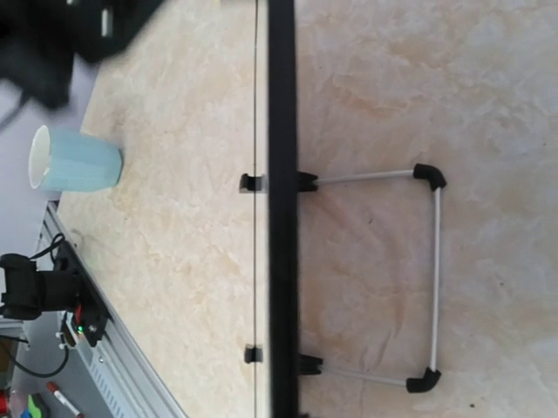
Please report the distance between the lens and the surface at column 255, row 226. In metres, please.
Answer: Its depth is about 0.417 metres.
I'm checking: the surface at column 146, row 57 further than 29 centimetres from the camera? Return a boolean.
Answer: True
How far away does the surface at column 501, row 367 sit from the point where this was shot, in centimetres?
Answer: Around 26.0 centimetres.
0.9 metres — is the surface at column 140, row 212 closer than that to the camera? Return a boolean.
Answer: True
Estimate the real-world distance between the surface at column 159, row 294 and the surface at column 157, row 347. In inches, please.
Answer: My estimate is 2.5 inches.
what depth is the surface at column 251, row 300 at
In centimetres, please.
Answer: Somewhere near 41.3 centimetres.
